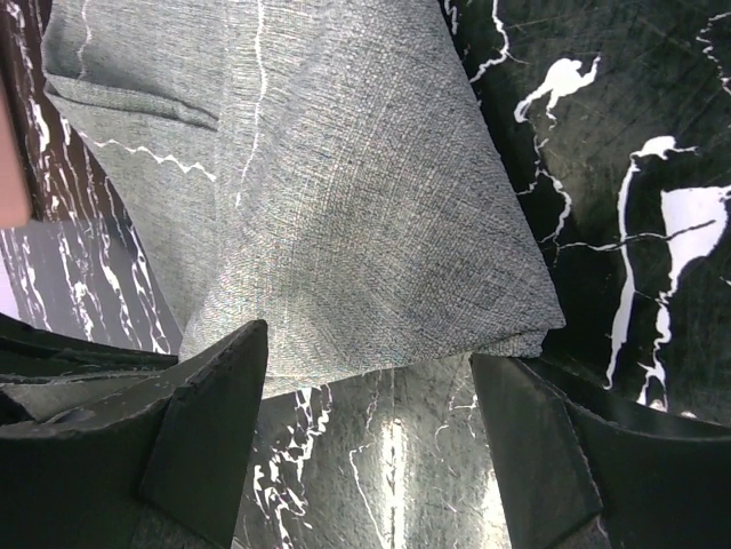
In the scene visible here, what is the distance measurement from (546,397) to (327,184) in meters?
0.08

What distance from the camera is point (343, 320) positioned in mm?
145

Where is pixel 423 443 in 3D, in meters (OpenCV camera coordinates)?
(0.022, 0.067, 0.182)

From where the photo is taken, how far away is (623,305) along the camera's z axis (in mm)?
122

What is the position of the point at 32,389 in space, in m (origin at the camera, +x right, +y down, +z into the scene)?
(-0.143, 0.047, 0.187)

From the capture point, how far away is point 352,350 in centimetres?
14.7

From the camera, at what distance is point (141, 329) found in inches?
13.18

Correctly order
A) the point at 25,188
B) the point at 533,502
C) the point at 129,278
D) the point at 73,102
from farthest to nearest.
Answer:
the point at 25,188
the point at 129,278
the point at 73,102
the point at 533,502

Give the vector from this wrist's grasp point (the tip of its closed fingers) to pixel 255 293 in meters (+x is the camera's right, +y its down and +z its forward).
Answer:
(-0.037, -0.015, 0.003)

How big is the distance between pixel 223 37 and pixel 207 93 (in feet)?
0.09

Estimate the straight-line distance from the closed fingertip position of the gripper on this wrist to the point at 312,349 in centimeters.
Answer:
2.0

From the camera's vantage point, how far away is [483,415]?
0.14 meters

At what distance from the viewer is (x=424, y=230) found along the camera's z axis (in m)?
0.13

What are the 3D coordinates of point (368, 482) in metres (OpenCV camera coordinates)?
(-0.001, 0.096, 0.211)

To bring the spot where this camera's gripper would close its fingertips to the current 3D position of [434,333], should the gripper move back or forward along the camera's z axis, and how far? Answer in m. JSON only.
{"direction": "back", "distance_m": 0.019}

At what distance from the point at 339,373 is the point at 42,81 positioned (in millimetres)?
348

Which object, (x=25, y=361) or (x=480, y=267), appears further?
(x=25, y=361)

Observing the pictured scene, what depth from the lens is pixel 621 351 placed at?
125mm

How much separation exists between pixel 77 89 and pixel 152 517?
24.7 cm

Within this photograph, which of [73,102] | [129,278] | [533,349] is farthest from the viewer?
[129,278]

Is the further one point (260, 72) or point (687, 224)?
point (260, 72)

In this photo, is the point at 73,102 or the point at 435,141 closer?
the point at 435,141

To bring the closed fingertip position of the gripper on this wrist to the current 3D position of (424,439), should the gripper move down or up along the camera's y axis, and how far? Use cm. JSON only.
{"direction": "down", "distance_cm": 4.6}

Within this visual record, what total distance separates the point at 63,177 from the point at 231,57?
271mm

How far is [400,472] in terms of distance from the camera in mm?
195

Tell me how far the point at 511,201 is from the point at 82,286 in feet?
1.32

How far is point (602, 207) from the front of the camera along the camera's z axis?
4.70 inches
